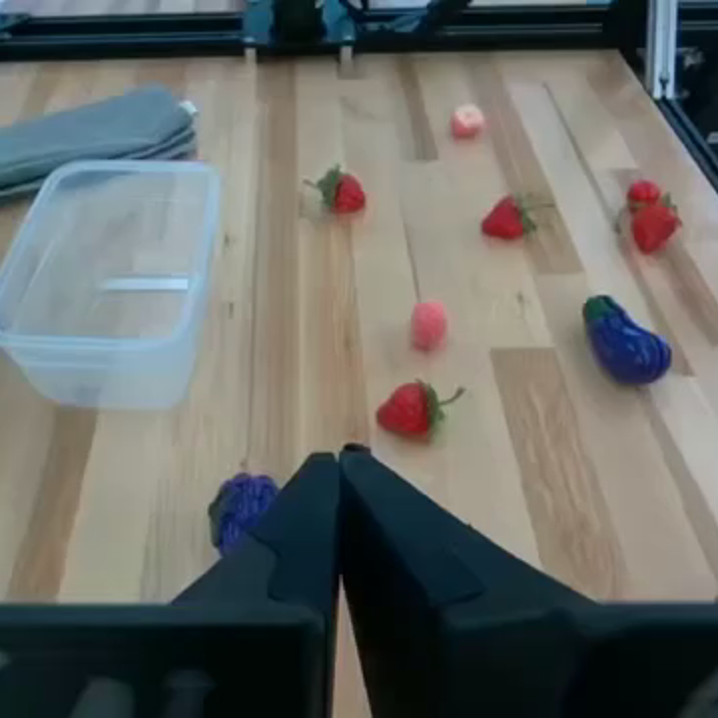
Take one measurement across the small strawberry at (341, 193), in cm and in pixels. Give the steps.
Actual size ≈ 4.1 cm
Endpoints: (325, 173), (356, 210)
Size in pixels = √((356 - 325)² + (210 - 173)²) = 48 px
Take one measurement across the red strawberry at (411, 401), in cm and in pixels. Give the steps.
Actual size ≈ 3.3 cm
Endpoints: (395, 389), (440, 422)
Size in pixels = √((440 - 395)² + (422 - 389)²) = 56 px
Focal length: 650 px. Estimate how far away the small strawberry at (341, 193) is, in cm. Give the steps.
Distance from the camera = focal length × actual size / size in pixels = 650 × 4.1 / 48 = 55.5 cm
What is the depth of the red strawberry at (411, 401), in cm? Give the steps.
Distance from the camera = focal length × actual size / size in pixels = 650 × 3.3 / 56 = 38.3 cm
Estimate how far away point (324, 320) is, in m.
0.470
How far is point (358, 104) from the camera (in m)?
0.659
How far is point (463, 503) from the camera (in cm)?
37.5
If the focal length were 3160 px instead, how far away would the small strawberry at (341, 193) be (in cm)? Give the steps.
Distance from the camera = focal length × actual size / size in pixels = 3160 × 4.1 / 48 = 269.9 cm
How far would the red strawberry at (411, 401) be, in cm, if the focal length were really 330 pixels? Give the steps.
Distance from the camera = focal length × actual size / size in pixels = 330 × 3.3 / 56 = 19.4 cm
